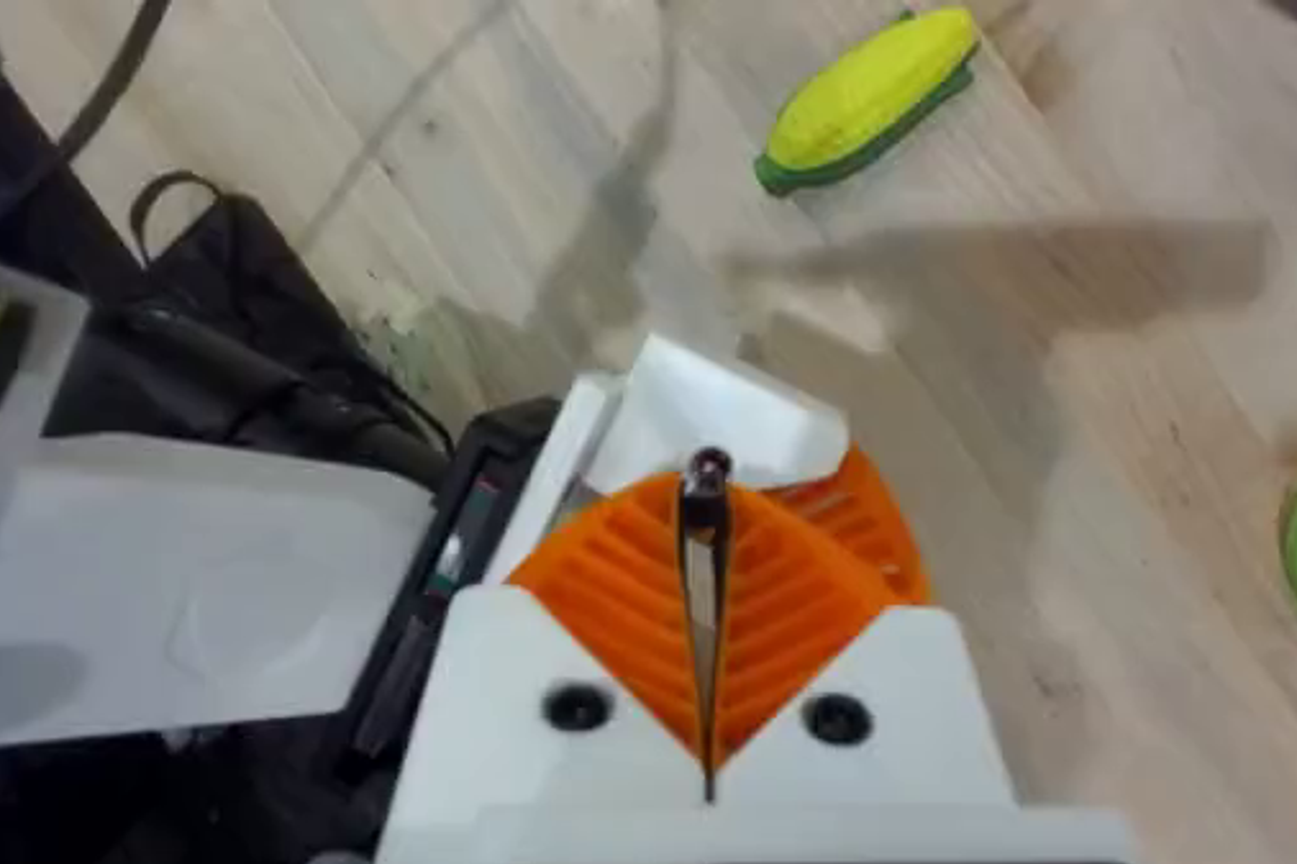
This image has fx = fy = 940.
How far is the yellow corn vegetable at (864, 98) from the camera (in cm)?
34.1
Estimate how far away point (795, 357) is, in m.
0.384
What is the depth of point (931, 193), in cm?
36.0
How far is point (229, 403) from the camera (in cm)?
23.3
